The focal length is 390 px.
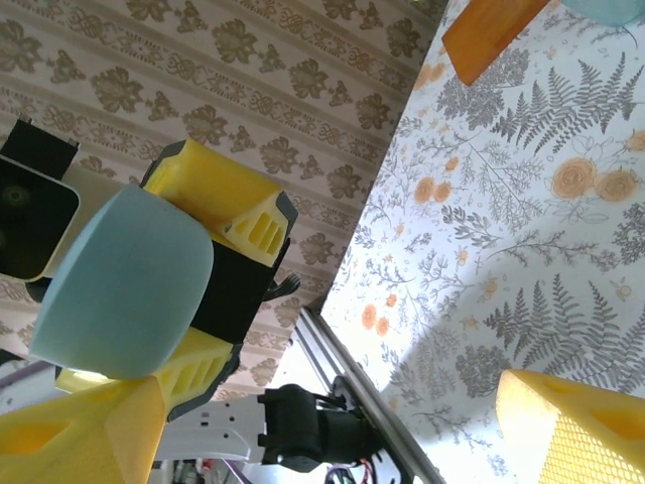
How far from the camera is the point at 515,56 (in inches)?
18.72

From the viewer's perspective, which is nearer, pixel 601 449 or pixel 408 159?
pixel 601 449

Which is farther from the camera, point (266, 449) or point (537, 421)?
point (266, 449)

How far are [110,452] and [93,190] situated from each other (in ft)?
0.426

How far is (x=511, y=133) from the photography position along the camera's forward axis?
44.7 centimetres

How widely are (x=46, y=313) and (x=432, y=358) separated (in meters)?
0.444

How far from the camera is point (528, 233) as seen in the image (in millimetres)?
392

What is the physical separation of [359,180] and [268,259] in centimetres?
64.1

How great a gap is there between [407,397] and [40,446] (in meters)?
0.456

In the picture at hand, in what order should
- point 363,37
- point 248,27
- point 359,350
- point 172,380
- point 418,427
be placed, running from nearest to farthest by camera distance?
point 172,380 → point 418,427 → point 359,350 → point 248,27 → point 363,37

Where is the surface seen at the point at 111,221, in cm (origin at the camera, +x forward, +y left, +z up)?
(7.2, 3.9, 0.4)

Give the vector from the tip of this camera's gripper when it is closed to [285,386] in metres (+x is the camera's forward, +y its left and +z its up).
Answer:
(0.391, 0.050, -0.143)

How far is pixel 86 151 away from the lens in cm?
60.3

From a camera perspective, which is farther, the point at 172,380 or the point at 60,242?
the point at 60,242

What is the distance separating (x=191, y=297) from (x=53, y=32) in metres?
0.665

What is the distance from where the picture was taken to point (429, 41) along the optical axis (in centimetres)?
74.2

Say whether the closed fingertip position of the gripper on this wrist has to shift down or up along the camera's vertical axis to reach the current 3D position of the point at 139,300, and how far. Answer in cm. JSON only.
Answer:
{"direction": "up", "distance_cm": 2.5}

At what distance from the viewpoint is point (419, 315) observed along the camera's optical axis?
1.631 feet

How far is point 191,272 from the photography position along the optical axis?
0.259 ft

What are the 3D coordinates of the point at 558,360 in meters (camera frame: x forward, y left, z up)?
(0.331, -0.198, -0.101)

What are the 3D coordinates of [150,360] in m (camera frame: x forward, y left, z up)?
(0.076, 0.034, -0.023)

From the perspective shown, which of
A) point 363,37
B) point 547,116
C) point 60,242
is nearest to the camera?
point 60,242

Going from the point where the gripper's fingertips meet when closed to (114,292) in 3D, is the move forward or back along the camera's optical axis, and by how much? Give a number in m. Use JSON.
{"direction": "back", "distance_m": 0.024}

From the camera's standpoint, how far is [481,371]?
1.294 ft

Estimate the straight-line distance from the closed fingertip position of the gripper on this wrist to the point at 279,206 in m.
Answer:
0.067

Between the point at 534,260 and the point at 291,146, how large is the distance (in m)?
0.466

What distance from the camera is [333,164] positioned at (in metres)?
0.748
